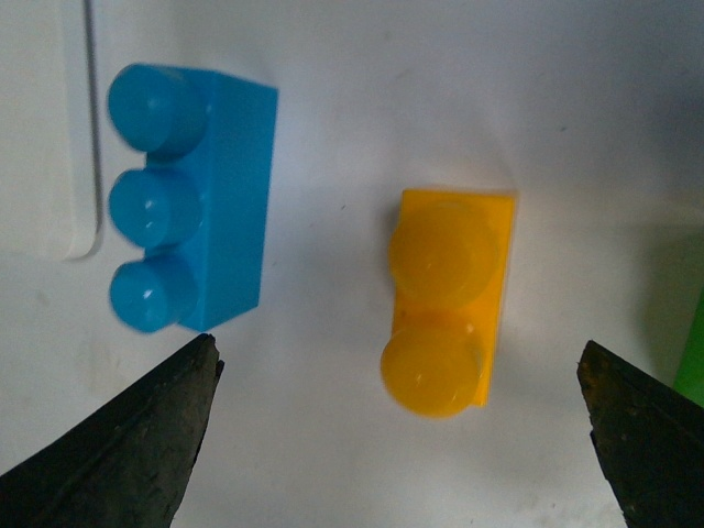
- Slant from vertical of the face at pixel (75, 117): 30°
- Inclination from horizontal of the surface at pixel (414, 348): 33°
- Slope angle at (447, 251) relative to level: 10°
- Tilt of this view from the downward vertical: 27°
